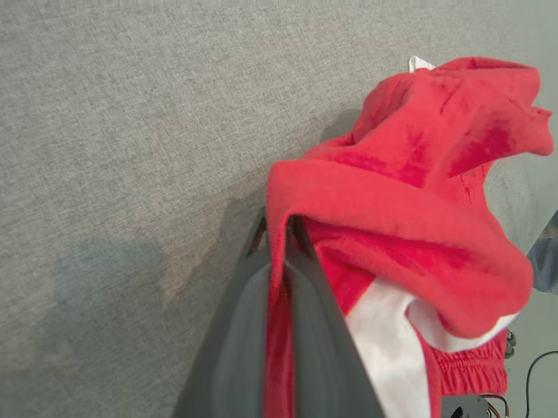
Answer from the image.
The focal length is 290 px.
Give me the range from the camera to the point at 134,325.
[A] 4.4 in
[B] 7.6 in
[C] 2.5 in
[A] 4.4 in
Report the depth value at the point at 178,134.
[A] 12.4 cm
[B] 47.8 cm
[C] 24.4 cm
[A] 12.4 cm
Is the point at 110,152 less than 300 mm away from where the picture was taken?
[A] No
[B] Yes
[B] Yes
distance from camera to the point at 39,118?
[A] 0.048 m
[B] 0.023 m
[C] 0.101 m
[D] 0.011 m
[C] 0.101 m
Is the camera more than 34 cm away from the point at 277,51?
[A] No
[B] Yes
[A] No
